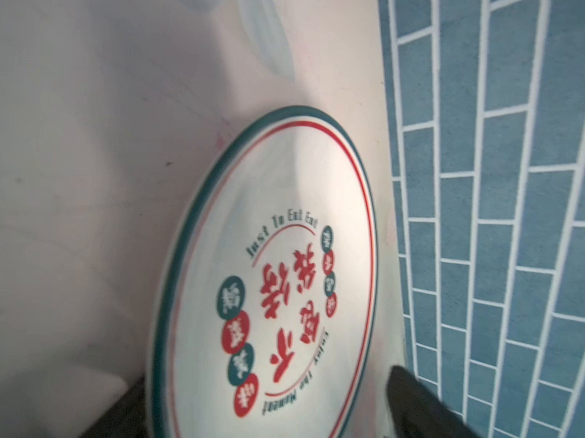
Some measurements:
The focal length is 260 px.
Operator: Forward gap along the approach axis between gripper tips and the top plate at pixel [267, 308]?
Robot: approx. 4.7cm
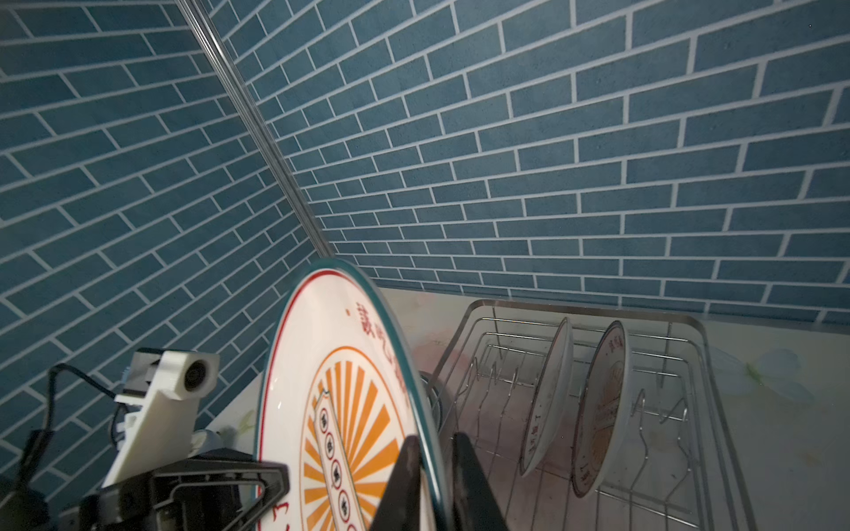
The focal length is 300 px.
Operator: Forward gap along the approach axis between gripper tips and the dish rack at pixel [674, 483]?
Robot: approx. 14.0cm
